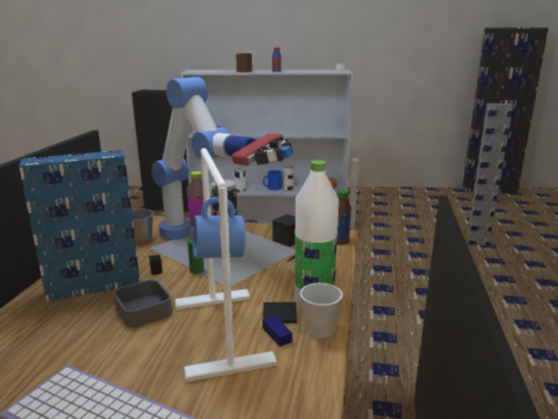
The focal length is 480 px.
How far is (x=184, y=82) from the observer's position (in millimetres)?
1140

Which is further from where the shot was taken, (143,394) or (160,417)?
(143,394)

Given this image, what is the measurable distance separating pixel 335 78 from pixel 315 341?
186.6cm

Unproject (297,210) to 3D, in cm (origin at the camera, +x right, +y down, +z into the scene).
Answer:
(3.8, 0.3, 97.0)

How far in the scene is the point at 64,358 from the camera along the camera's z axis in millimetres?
872

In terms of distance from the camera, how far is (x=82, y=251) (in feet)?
3.417

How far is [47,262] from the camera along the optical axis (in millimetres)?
1022

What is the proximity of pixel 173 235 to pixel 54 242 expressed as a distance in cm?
37.5

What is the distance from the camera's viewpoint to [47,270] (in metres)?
1.027

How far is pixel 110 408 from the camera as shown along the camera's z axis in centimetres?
73.8

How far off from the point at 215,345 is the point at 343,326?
255 millimetres

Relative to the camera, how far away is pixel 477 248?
268.6cm

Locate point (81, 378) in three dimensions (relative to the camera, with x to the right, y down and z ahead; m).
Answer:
(-0.329, 0.281, 0.798)

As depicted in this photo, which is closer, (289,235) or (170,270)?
(170,270)

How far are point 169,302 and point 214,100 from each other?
176.0cm

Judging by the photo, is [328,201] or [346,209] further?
[346,209]

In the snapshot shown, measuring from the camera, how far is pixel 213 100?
8.423ft
